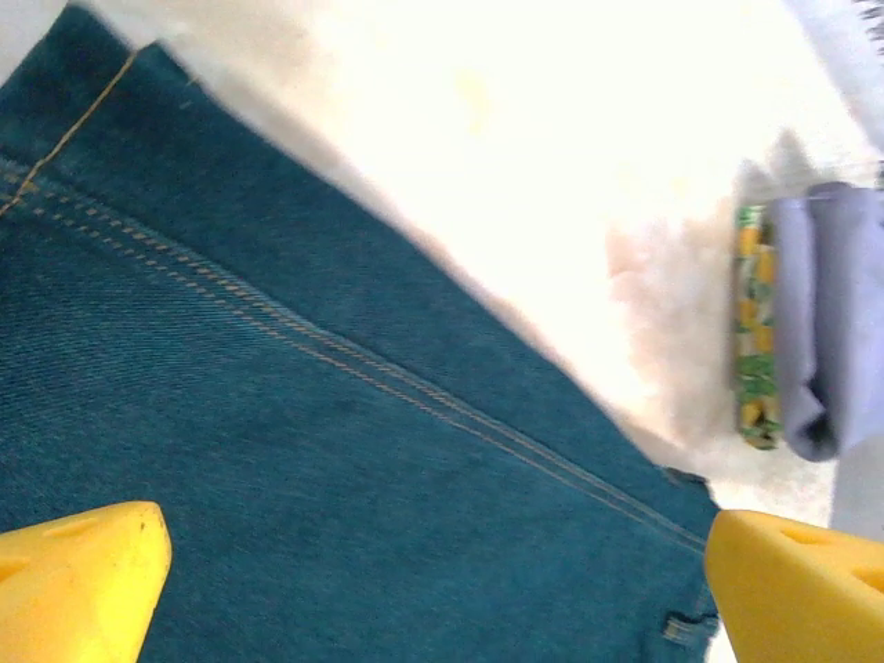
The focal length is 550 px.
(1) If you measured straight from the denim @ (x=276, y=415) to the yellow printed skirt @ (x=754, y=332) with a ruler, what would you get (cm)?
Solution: 36.6 centimeters
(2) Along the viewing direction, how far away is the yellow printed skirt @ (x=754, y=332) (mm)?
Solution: 400 millimeters
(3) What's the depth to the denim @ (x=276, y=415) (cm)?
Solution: 17.8 centimeters
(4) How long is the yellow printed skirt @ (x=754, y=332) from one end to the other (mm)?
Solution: 186 millimeters
